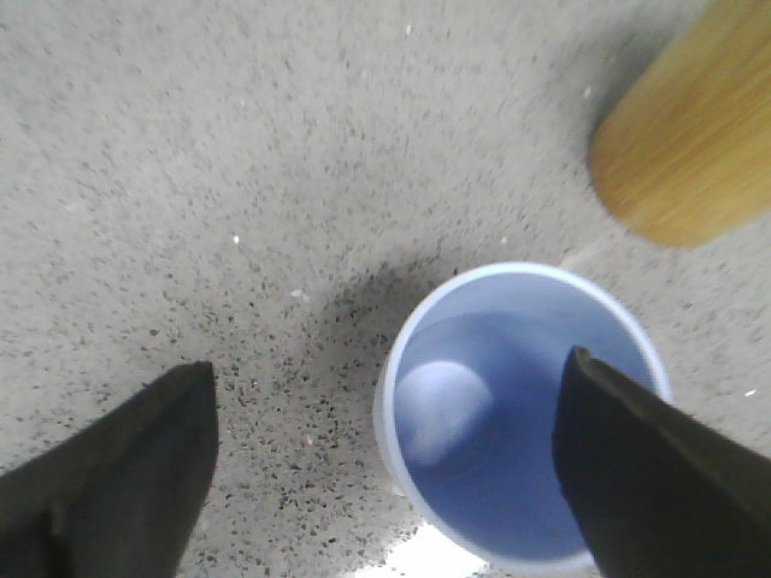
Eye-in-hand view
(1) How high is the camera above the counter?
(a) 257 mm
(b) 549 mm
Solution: a
